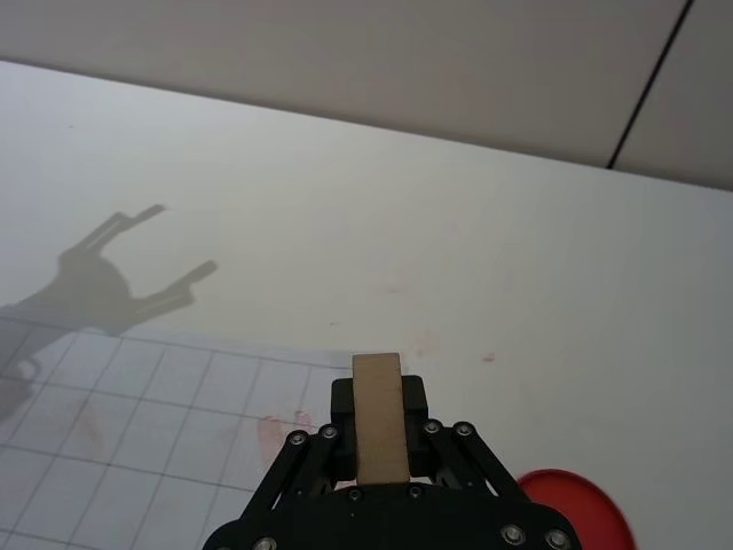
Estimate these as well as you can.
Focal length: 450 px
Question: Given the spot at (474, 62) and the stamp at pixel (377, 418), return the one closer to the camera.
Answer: the stamp at pixel (377, 418)

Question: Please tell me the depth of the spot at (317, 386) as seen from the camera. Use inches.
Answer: ~11.2 in

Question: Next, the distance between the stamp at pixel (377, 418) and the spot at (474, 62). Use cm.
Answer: ~31.1 cm

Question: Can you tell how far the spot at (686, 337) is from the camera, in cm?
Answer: ~28.9 cm

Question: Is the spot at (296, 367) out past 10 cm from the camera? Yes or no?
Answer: yes

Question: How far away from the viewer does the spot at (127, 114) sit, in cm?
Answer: ~44.3 cm

